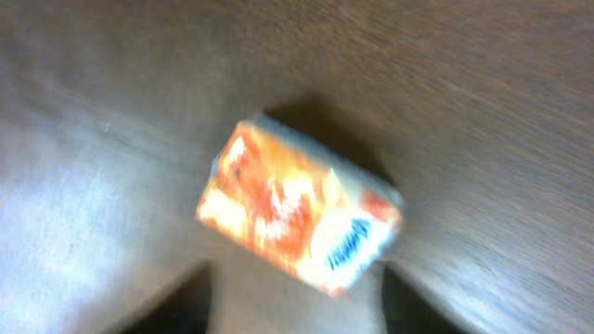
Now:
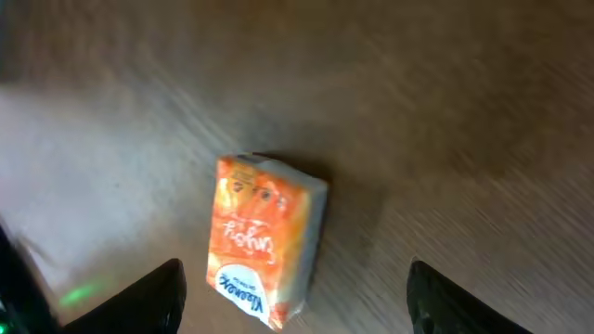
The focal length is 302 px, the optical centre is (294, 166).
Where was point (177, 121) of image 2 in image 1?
[121, 149]
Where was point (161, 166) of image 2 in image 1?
[119, 206]
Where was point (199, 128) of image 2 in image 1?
[151, 148]
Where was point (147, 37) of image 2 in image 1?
[41, 65]
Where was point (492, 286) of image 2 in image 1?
[497, 190]
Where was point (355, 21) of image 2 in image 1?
out of view
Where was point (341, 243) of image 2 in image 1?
hidden
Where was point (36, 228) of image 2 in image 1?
out of view
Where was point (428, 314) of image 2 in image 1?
on the gripper
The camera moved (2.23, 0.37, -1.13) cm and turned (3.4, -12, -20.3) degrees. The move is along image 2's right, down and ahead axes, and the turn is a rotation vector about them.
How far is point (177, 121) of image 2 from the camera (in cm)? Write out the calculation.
In image 1: (121, 149)
Lens distortion: small
Corrected for the turn = (121, 149) rotated by (-3.4, 12, 20.3) degrees = (208, 124)
Parallax in x = 208 − 177 = 31 px
Pixels from centre = 208 − 294 = -86 px
Depth = (focal length × move right − pixels from centre × move ahead) ÷ parallax = (302 × 2.23 − (-86) × (-1.13)) ÷ 31 = (673.46 − 97.18) ÷ 31 = 576.28 ÷ 31 = 18.6 cm
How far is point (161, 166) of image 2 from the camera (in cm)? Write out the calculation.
In image 1: (119, 206)
Lens distortion: small
Corrected for the turn = (119, 206) rotated by (-3.4, 12, 20.3) degrees = (188, 172)
Parallax in x = 188 − 161 = 27 px
Pixels from centre = 188 − 294 = -106 px
Depth = (focal length × move right − pixels from centre × move ahead) ÷ parallax = (302 × 2.23 − (-106) × (-1.13)) ÷ 27 = (673.46 − 119.78) ÷ 27 = 553.68 ÷ 27 = 20.5 cm
